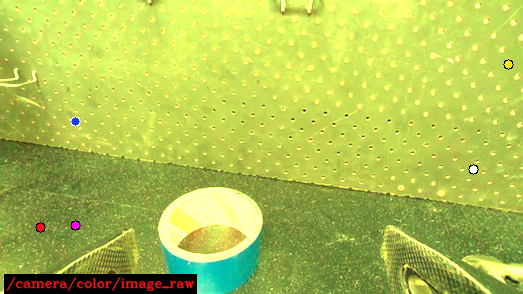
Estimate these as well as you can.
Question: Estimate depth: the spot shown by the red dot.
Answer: 27.9 centimetres

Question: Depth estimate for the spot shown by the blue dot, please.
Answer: 40.1 centimetres

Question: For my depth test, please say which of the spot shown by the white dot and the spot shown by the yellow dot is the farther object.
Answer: the spot shown by the white dot

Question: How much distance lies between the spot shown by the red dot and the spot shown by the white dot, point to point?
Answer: 50.0 centimetres

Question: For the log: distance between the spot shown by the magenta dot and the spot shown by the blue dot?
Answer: 18.8 centimetres

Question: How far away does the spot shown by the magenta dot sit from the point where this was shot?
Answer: 28.4 centimetres

